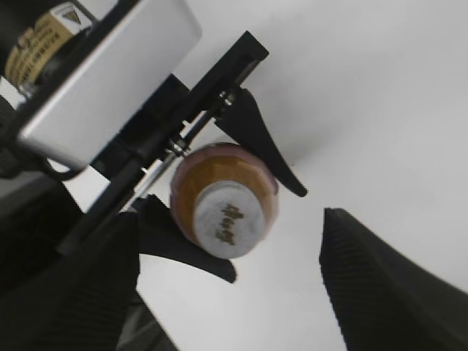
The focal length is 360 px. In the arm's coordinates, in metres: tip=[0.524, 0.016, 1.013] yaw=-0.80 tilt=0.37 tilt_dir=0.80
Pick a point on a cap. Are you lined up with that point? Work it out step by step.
Cap: at (227, 219)
Spot straight below the gripper: (231, 222)
Error right in the image ≈ -0.001 m
Error up in the image ≈ 0.001 m
Image right, in the arm's axes = (cos(yaw), sin(yaw)) = (cos(-0.80), sin(-0.80)) = (0.697, -0.717)
Image up, in the arm's axes = (-sin(yaw), cos(yaw)) = (0.717, 0.697)
Move = error right × image right + error up × image up = -0.001 × (0.697, -0.717) + 0.001 × (0.717, 0.697) = (0.000, 0.001) m
Target = tip + move = (0.524, 0.016) + (0.000, 0.001) = (0.524, 0.017) m
Distance to move = √(0.000² + 0.001²) = 0.001 m
Lined up (within 0.02 m)? 0.001 < 0.02, so yes
